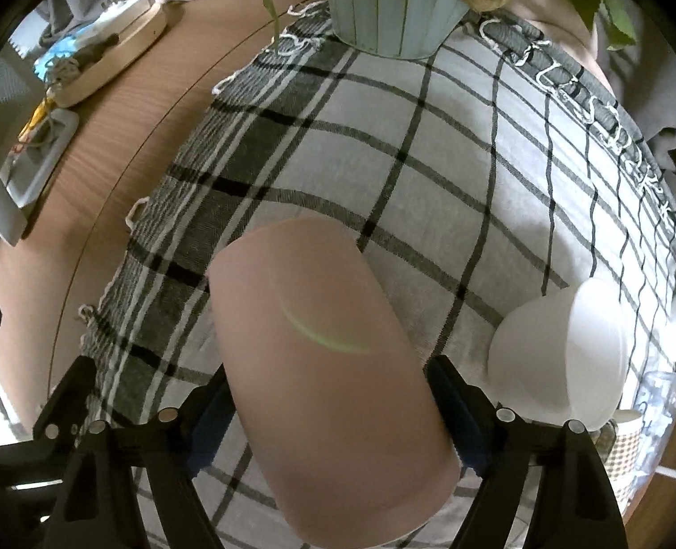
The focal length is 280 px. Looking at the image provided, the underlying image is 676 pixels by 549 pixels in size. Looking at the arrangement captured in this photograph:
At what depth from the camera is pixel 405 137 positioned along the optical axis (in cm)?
15.0

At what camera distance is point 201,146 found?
0.142 meters

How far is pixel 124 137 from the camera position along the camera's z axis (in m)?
0.148

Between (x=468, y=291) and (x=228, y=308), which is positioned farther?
(x=468, y=291)

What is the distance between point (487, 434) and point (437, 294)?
83 mm

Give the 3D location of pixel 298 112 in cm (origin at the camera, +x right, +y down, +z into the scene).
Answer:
(-2.4, -10.0, 14.8)

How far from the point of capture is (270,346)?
0.073m

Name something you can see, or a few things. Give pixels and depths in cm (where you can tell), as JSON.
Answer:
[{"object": "pale blue flower pot", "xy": [394, 14]}, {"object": "checked cloth", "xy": [421, 157], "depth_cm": 14.8}, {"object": "pink cup", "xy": [327, 362], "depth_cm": 7.0}, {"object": "white cup", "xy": [559, 358], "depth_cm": 7.4}]

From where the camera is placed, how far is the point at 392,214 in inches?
5.55

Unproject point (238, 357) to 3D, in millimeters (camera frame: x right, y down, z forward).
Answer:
(-30, 25, 76)

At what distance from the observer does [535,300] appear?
11.4cm

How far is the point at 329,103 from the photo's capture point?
151 mm

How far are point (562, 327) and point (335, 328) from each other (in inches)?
3.39

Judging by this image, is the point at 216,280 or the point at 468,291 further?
the point at 468,291

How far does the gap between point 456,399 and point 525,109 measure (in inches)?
9.51

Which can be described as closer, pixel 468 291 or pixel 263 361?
pixel 263 361

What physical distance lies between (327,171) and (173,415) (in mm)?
133

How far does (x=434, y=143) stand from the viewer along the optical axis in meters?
0.151
